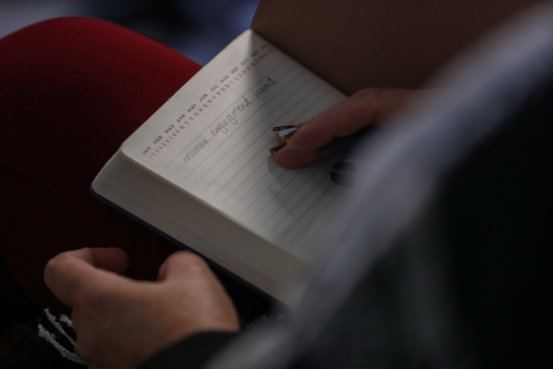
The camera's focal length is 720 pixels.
**Question:** Depth reading at the lined page, in inches? Roughly is fine. Leave out the unit.
**Answer:** 15

**Question:** Depth reading at the surface at (56, 79), in inches? Roughly is fine. Leave out the unit.
**Answer:** 17

**Question:** Depth reading at the surface at (225, 192), in inches? Roughly is fine. Leave out the unit.
**Answer:** 14

**Question:** Depth reading at the surface at (79, 38), in inches? Roughly is fine. Leave out the unit.
**Answer:** 17

**Question:** Depth reading at the surface at (35, 228), in inches? Roughly is fine. Leave out the unit.
**Answer:** 16

